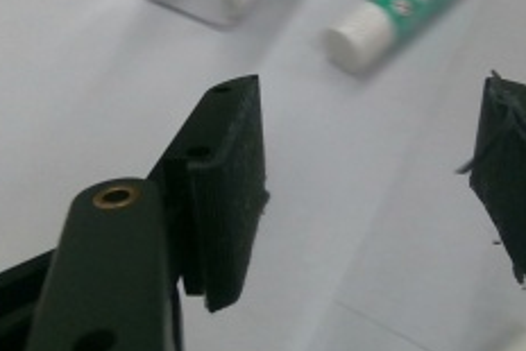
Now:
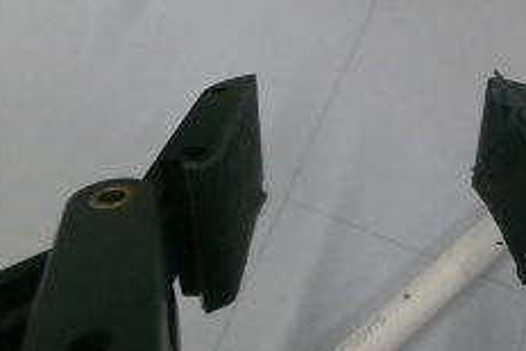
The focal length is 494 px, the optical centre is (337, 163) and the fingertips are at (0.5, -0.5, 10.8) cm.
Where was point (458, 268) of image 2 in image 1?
out of view
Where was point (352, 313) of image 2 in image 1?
out of view
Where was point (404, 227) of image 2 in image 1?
[445, 340]
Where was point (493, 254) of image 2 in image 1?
out of view
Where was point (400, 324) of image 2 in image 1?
out of view
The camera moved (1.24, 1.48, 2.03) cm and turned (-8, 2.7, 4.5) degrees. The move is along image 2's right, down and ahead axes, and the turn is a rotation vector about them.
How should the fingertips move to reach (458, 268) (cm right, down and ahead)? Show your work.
Match in image 1: out of view, so can't triangulate
Estimated depth: about 17.1 cm
Right of the camera = (x - centre x) * depth / focal length = (458 - 337) * 17.1 / 494 = 4.2 cm
Down from the camera = (y - centre y) * depth / focal length = (268 - 163) * 17.1 / 494 = 3.6 cm
From the fingertips = (right, down, depth) - fingertips = (4.2, 3.6, 17.1) - (0.5, -0.5, 10.8) = (3.7, 4.1, 6.3) cm
Between the fingers? no
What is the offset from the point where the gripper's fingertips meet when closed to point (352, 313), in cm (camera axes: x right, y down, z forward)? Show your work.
Match in image 1: out of view, so can't triangulate
Estimated depth: about 16.5 cm
Right of the camera = (x - centre x) * depth / focal length = (352 - 337) * 16.5 / 494 = 0.5 cm
Down from the camera = (y - centre y) * depth / focal length = (313 - 163) * 16.5 / 494 = 5.0 cm
From the fingertips = (right, down, depth) - fingertips = (0.5, 5.0, 16.5) - (0.5, -0.5, 10.8) = (0.0, 5.5, 5.7) cm
Between the fingers? no
